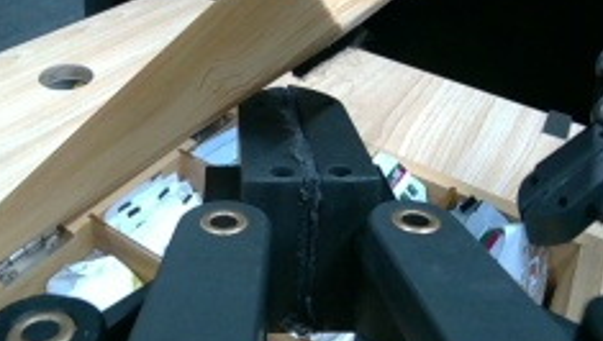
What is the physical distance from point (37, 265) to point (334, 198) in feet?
0.66

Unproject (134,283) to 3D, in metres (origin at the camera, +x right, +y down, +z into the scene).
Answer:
(-0.076, 0.052, 0.250)

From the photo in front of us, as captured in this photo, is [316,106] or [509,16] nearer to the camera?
[316,106]

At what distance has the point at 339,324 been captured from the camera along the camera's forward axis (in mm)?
93

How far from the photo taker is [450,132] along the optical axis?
1.674ft

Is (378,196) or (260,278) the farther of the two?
(378,196)

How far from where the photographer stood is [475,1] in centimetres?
93.8

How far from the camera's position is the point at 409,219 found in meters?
0.08

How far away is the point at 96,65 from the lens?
52.3 centimetres

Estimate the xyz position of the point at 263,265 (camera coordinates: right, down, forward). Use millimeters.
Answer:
(-5, 12, 69)

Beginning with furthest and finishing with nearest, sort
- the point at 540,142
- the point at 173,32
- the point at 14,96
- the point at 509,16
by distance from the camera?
the point at 509,16
the point at 173,32
the point at 540,142
the point at 14,96

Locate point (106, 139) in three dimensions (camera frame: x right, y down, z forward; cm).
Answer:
(-3.8, -0.6, 10.5)

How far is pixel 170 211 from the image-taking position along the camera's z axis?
0.973ft

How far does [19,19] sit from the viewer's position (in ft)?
7.19

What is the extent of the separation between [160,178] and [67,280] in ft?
0.26

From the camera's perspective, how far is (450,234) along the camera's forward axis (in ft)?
0.26

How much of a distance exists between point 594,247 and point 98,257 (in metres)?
0.25

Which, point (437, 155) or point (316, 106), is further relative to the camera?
point (437, 155)

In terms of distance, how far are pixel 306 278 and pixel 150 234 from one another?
208 mm

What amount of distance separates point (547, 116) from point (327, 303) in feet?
1.71

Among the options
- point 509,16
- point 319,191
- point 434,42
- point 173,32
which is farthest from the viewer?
point 434,42

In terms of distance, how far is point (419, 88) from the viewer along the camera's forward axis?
22.40 inches

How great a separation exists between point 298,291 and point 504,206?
252mm
